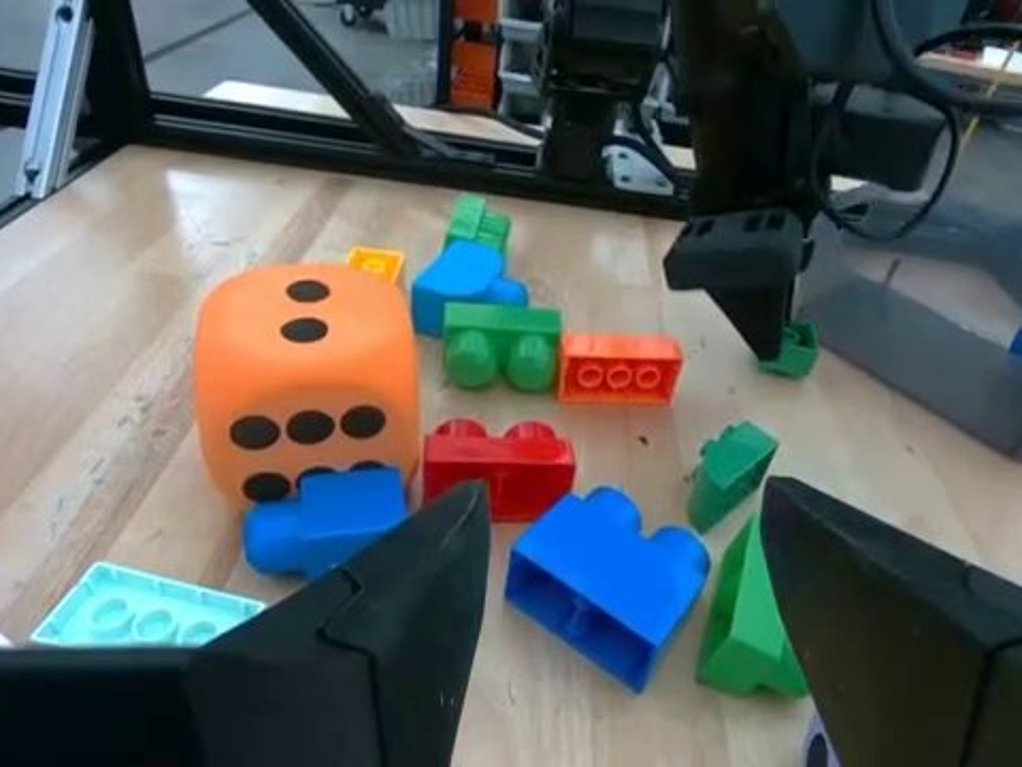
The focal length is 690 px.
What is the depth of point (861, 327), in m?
0.419
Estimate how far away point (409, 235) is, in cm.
49.4
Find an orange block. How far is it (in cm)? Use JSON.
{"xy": [305, 341], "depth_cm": 25.0}
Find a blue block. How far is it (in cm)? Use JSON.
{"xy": [603, 582], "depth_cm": 24.7}
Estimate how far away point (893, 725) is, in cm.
7.1
